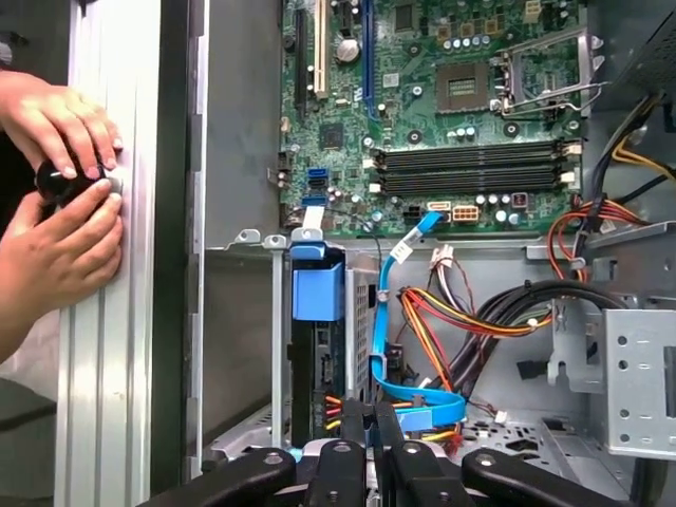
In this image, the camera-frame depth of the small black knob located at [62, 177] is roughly 0.410 metres.
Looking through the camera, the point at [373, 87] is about 0.357 metres away.
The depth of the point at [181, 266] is 0.220 metres.
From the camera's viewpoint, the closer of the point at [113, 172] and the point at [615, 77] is the point at [615, 77].
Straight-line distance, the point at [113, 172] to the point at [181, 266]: 0.297 metres.
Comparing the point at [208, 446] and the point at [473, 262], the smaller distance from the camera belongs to the point at [208, 446].
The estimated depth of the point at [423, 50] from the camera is 0.348 metres.
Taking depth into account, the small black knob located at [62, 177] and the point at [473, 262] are 0.398 metres apart.
